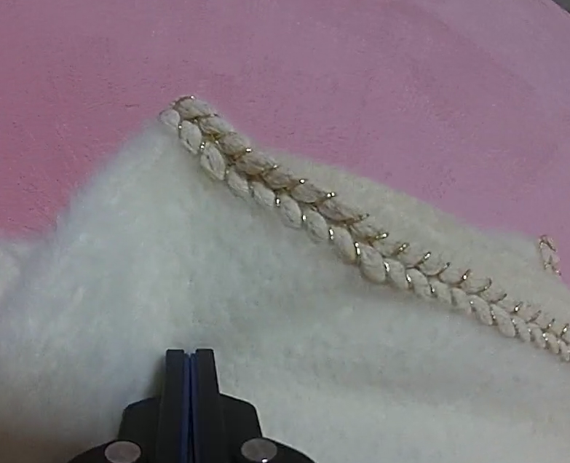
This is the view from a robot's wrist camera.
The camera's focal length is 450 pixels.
Query: How far is it from the fluffy white garment at (343,362) over to the spot at (312,333)?
Result: That's roughly 1.4 centimeters.
Query: Is the spot at (340,378) nearer to the point the photo was taken from than the spot at (52,122)? Reply YES or NO.
Result: YES
Query: Can you measure the spot at (61,155) to the spot at (365,343)?
Result: Just about 13.0 centimeters.
